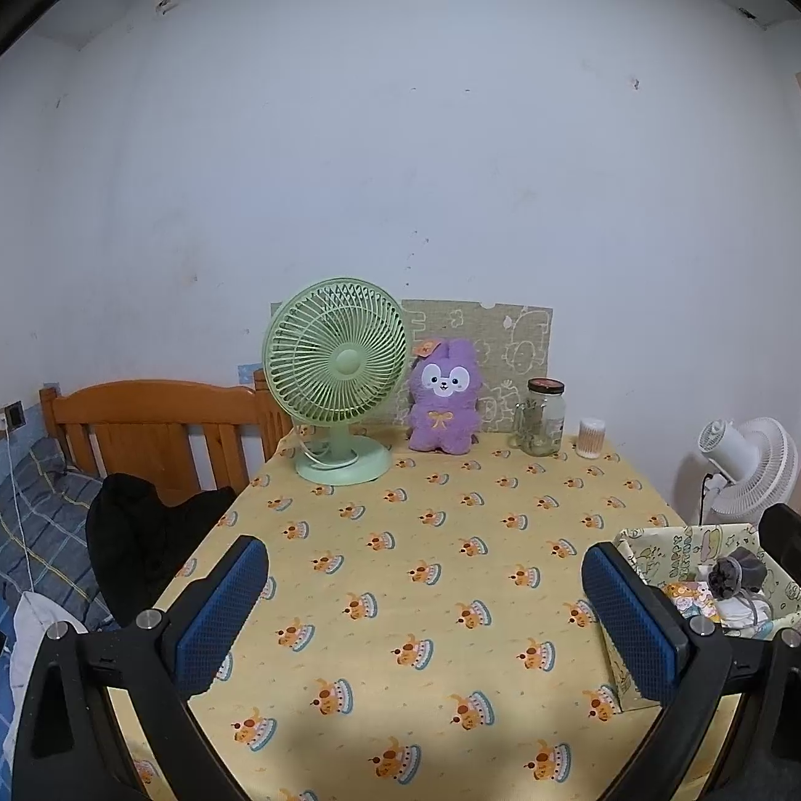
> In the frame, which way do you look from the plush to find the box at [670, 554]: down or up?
down
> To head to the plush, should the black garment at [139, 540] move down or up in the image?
up
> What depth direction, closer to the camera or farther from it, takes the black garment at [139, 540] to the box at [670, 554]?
closer
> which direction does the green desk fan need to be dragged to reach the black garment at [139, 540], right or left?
left
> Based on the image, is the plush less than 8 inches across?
yes
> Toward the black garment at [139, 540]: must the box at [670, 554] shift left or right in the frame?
left
